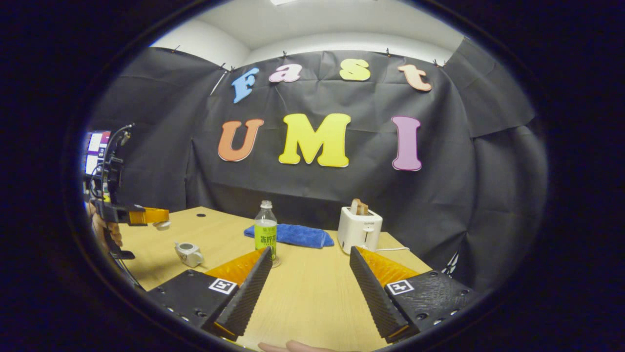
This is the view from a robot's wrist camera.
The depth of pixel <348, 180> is 26.7 in.
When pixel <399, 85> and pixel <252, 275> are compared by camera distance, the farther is pixel <399, 85>.
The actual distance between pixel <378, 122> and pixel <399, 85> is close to 13.5 in.
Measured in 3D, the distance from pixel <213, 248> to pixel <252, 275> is 17.3 in.
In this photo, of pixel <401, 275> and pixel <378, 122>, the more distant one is pixel <378, 122>.
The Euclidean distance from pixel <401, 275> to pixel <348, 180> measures 24.1 in.
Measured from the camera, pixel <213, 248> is 14.9 in away.
